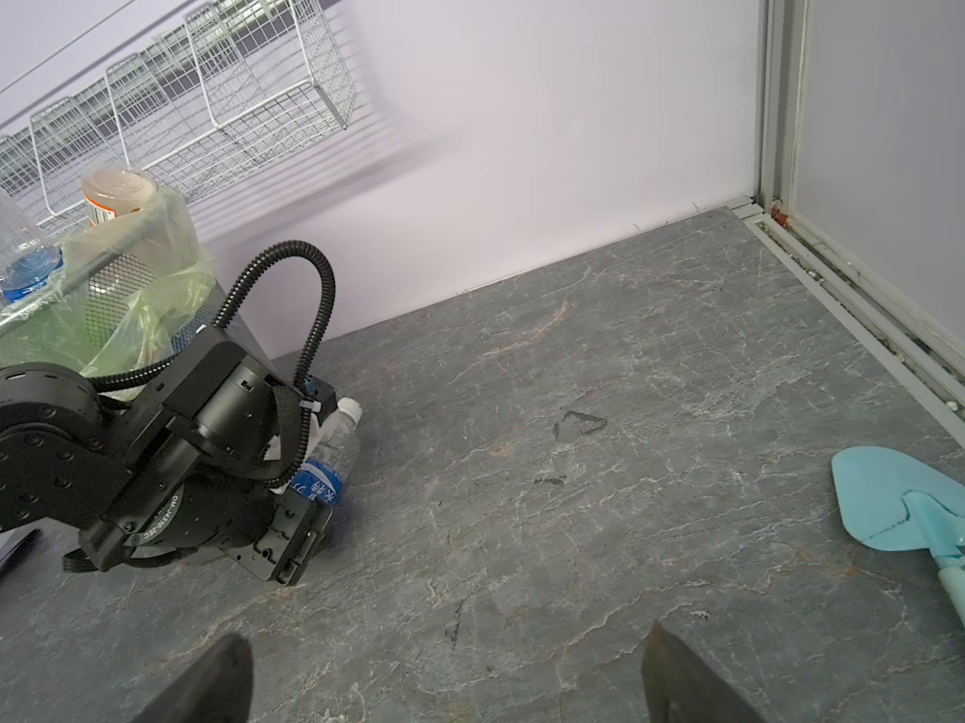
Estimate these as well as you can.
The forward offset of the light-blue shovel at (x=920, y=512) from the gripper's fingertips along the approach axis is 141 millimetres.
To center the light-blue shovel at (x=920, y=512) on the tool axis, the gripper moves 271 millimetres right and 86 millimetres down.
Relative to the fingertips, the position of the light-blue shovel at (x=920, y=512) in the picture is higher.
